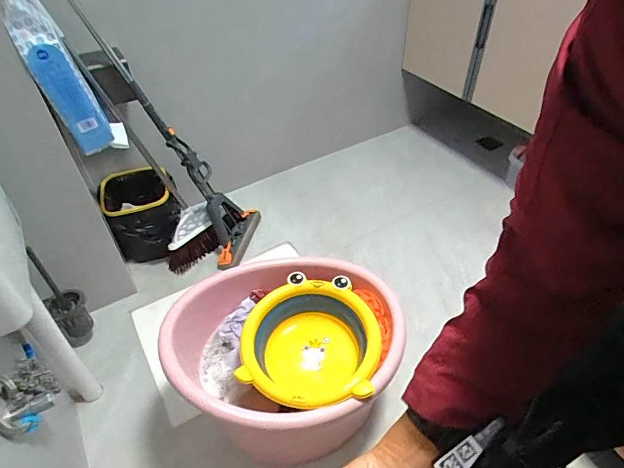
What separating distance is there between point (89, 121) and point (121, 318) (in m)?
0.610

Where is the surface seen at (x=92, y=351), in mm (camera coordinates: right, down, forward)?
(-627, 335, 1200)

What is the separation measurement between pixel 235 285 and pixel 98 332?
0.500 meters

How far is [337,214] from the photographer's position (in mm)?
1634

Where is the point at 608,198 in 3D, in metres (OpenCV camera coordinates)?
(0.175, -0.021, 0.248)

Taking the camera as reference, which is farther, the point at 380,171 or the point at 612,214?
the point at 380,171

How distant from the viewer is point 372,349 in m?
0.863

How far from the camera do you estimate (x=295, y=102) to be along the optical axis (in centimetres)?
167.5

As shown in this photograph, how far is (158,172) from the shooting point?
1.391 metres

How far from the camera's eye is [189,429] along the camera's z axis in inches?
42.92

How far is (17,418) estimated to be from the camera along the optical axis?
733 mm

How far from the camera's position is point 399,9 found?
1615 mm

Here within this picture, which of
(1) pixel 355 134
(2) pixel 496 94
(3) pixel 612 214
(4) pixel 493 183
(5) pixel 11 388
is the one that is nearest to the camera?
(3) pixel 612 214

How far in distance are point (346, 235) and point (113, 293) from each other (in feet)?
2.672

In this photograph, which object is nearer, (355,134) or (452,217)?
(452,217)

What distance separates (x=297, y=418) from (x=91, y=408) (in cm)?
63.6

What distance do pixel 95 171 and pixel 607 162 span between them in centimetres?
133.5

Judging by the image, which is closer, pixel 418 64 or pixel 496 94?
pixel 496 94

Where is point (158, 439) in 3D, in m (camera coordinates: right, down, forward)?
(-0.388, 0.520, 1.060)

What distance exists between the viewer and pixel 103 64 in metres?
1.137

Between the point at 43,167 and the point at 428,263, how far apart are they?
121.2 centimetres

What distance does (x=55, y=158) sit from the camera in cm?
109.2

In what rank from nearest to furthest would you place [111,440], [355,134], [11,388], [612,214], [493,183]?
[612,214] → [11,388] → [111,440] → [493,183] → [355,134]
